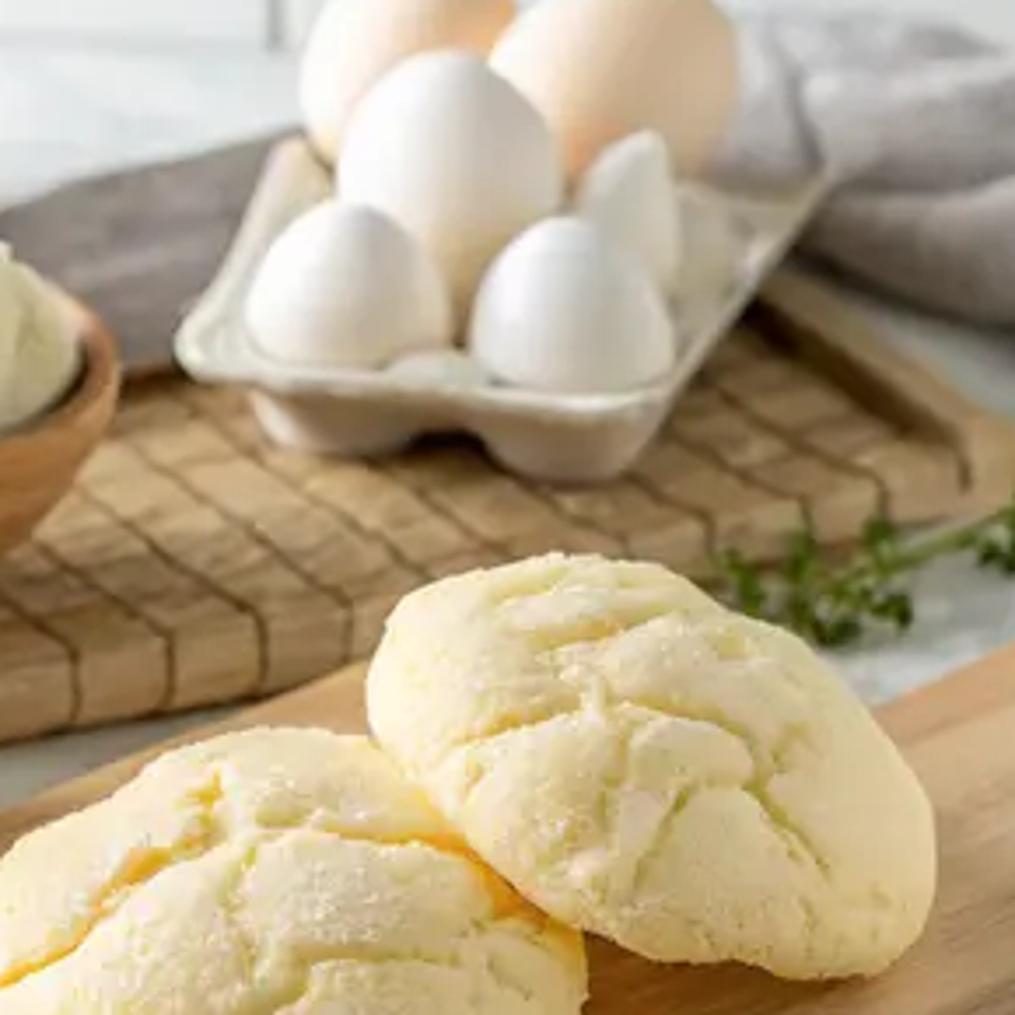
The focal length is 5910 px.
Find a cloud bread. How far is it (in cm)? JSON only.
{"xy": [260, 960], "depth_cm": 94.6}
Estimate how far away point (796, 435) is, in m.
1.210
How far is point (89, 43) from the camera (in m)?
1.448
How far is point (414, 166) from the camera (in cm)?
117.8
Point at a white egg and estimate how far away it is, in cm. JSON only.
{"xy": [453, 159], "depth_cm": 117.5}
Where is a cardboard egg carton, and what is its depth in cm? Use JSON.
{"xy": [456, 376], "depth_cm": 116.1}
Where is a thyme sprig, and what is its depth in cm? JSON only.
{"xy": [880, 572], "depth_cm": 114.3}
